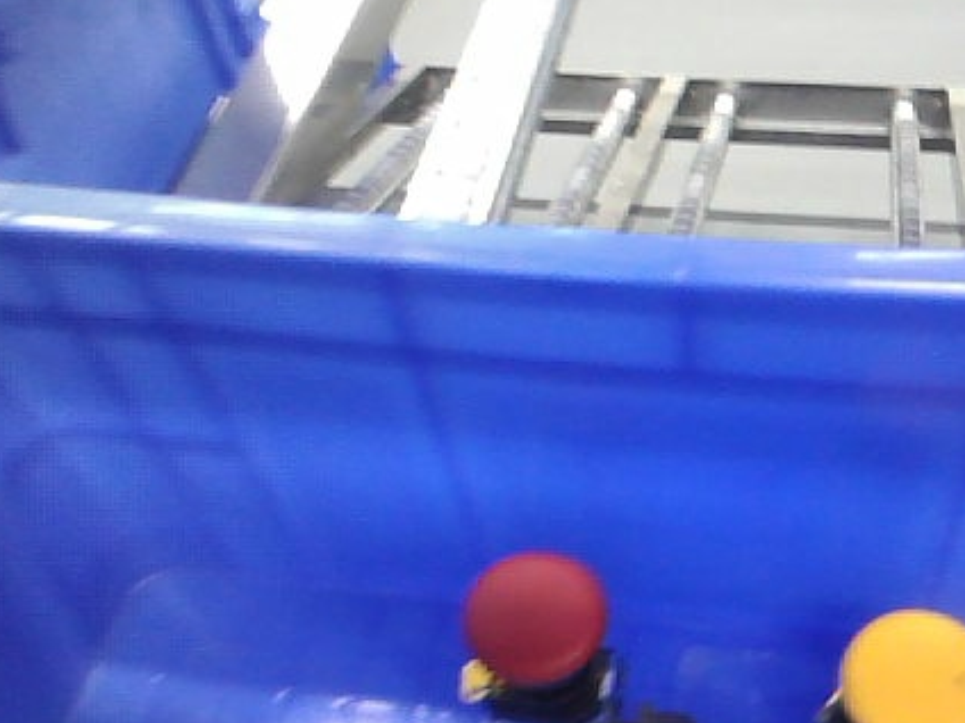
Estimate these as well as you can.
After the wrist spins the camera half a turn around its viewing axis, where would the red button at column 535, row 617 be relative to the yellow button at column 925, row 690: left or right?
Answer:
right
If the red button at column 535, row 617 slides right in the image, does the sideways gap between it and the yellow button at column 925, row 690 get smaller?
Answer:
yes
